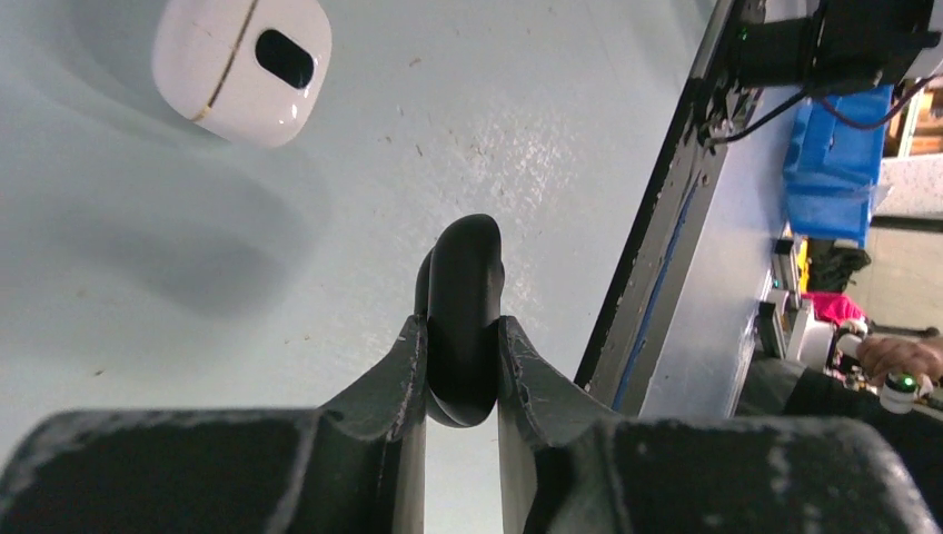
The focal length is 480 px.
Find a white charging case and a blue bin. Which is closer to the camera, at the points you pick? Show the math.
White charging case: at (240, 58), depth ≈ 13.3 cm
Blue bin: at (816, 156), depth ≈ 72.9 cm
Compare the depths: 13.3 < 72.9
Answer: white charging case
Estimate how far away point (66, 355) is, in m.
0.134
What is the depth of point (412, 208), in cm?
21.9
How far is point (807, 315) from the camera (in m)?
0.999
